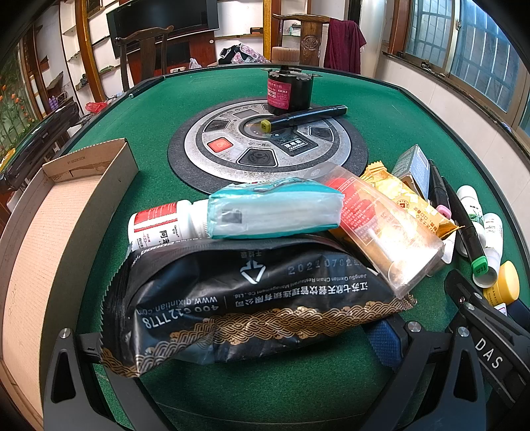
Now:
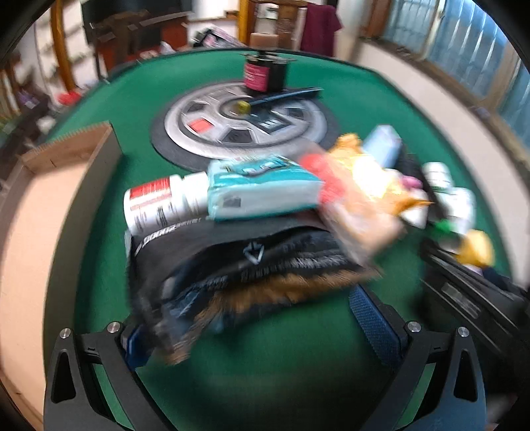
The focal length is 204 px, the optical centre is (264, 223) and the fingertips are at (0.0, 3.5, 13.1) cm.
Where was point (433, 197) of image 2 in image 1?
[464, 225]
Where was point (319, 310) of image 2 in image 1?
[334, 351]
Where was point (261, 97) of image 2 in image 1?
[285, 116]
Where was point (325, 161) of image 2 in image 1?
[350, 184]
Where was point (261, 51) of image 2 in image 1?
[283, 67]
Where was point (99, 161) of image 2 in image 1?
[112, 177]
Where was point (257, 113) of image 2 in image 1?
[280, 133]
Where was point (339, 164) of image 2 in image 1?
[366, 187]
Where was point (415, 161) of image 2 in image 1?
[444, 185]
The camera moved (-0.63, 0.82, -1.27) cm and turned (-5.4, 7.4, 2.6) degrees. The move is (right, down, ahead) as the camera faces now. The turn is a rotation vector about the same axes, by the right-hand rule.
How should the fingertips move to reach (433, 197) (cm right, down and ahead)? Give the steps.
In image 1: (464, 225)
Lens distortion: too large to triangulate
Depth ≈ 13.4 cm
Right of the camera ≈ 15.1 cm
Down from the camera ≈ -2.3 cm
Offset = (right, down, depth) - fingertips = (15.1, -2.3, 13.4) - (0.0, 3.5, 13.1) = (15.1, -5.8, 0.3) cm
Between the fingers? no
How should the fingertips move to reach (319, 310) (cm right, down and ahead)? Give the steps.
In image 1: (334, 351)
Lens distortion: too large to triangulate
Depth ≈ 11.4 cm
Right of the camera ≈ 3.4 cm
Down from the camera ≈ 5.3 cm
Offset = (right, down, depth) - fingertips = (3.4, 5.3, 11.4) - (0.0, 3.5, 13.1) = (3.4, 1.8, -1.7) cm
Between the fingers? maybe
